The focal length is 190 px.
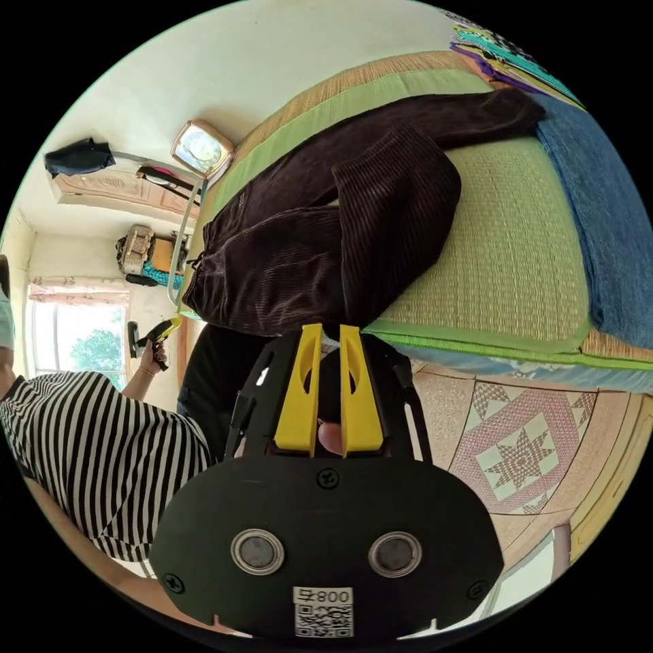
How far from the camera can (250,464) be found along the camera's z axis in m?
0.047

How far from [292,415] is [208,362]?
0.513 meters

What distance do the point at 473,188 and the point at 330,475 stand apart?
0.283m

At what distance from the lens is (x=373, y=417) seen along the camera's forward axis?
2.69 inches

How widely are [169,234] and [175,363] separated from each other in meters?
2.267

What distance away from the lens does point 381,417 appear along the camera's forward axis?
0.068m

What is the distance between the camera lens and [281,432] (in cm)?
6.2

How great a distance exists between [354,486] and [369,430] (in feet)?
0.078

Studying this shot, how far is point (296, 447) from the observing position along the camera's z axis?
0.193 feet

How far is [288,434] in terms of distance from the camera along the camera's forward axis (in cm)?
6.2

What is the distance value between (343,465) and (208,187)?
1.308m

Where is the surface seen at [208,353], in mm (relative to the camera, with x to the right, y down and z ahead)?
(-341, 58, 479)

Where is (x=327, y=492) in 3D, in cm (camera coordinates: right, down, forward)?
(0.0, 4.4, 4.1)

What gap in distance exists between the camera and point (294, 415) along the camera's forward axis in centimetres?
6.8

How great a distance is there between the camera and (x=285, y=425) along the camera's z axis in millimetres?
64

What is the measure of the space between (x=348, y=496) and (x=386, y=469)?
14 millimetres

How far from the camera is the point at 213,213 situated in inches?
25.87

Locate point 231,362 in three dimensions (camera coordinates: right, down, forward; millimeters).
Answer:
(-266, 81, 483)
